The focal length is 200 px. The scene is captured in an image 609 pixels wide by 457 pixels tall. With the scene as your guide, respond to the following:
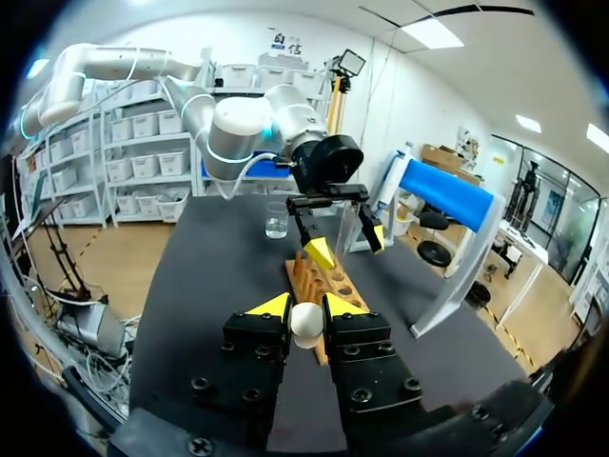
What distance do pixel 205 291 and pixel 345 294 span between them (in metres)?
0.26

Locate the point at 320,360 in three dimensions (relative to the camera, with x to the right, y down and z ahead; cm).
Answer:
(1.7, 20.1, 24.3)

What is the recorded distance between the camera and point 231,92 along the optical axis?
4.762 ft

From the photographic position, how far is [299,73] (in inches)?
58.95

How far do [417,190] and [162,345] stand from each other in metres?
0.54

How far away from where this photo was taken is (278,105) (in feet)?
1.06

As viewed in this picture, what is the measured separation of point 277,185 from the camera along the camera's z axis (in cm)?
235.6

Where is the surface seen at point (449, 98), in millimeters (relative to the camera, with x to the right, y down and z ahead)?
(2717, -2392, 2586)

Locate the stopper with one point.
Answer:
(307, 324)

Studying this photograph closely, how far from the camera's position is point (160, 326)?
0.770 ft

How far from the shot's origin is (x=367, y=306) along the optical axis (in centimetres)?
35.7

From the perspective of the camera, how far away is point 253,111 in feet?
0.97

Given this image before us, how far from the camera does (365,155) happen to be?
8.831 ft

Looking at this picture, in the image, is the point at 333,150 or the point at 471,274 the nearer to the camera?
the point at 333,150

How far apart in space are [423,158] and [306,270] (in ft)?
11.29

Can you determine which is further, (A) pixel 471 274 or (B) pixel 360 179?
(B) pixel 360 179

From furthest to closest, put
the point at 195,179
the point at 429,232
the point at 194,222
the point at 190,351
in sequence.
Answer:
the point at 429,232 → the point at 195,179 → the point at 194,222 → the point at 190,351

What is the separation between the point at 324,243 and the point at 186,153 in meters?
2.00
